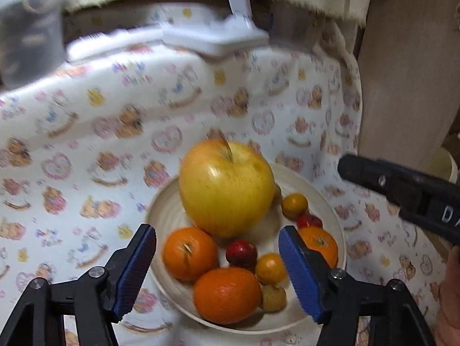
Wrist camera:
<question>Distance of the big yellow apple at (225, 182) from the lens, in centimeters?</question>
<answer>16.8 cm, roughly.</answer>
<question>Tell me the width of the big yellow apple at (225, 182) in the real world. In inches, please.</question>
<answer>Around 3.3 in across.</answer>
